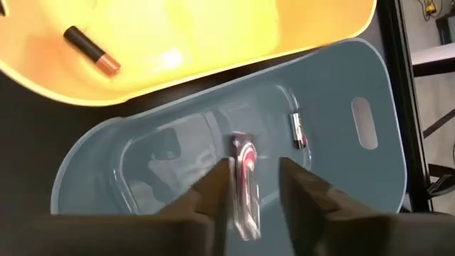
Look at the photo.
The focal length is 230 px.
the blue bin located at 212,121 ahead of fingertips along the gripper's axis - 147 millimetres
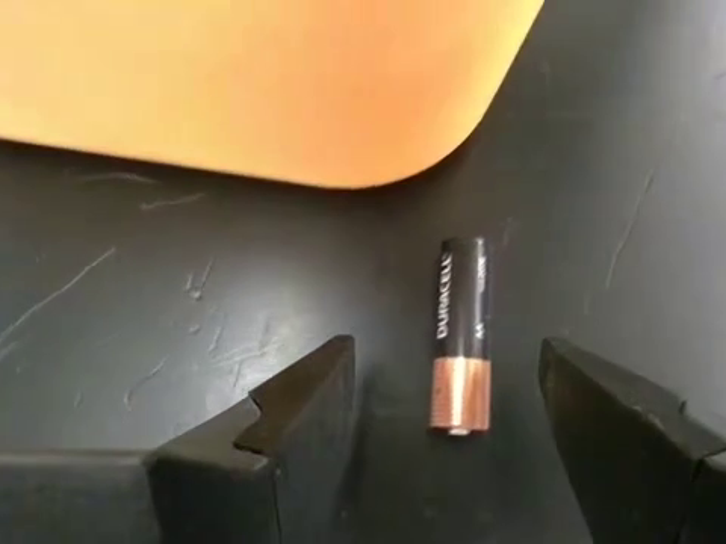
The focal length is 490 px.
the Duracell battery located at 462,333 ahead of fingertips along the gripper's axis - 23 millimetres
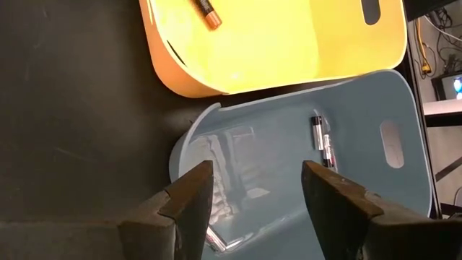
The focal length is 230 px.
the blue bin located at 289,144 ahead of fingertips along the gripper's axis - 193 millimetres
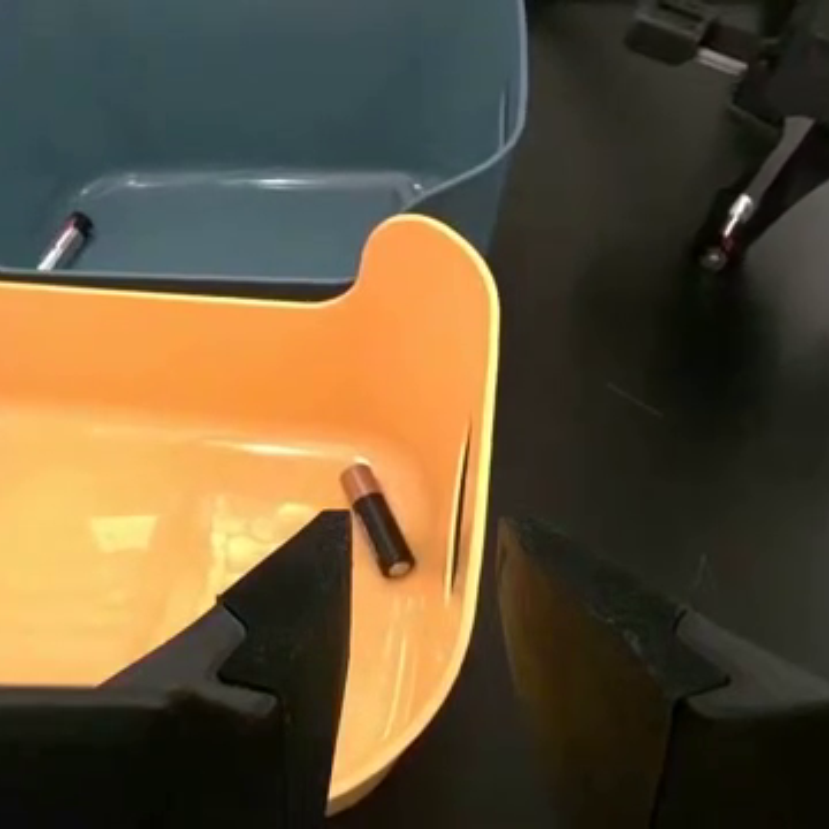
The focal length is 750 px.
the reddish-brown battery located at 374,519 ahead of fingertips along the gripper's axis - 170 millimetres
